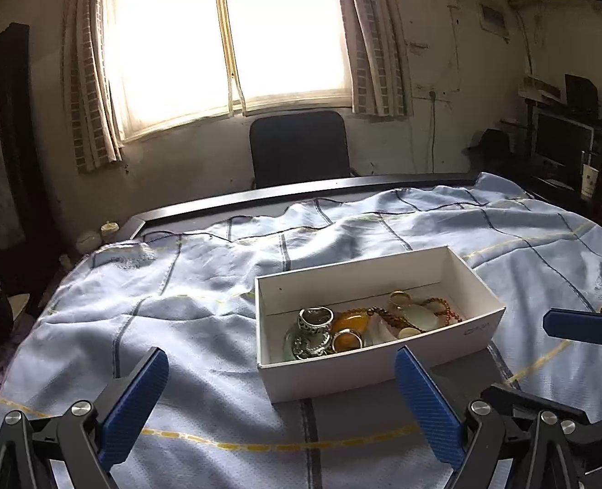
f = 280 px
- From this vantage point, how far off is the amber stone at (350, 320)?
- Estimated at 8.4 inches.
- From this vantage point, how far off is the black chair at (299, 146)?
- Estimated at 46.9 inches.
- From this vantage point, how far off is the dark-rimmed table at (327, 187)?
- Estimated at 22.4 inches.
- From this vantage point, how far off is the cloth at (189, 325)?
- Estimated at 9.5 inches.
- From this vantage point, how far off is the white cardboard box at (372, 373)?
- Estimated at 6.8 inches.
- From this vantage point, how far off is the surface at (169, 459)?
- Estimated at 5.1 inches.
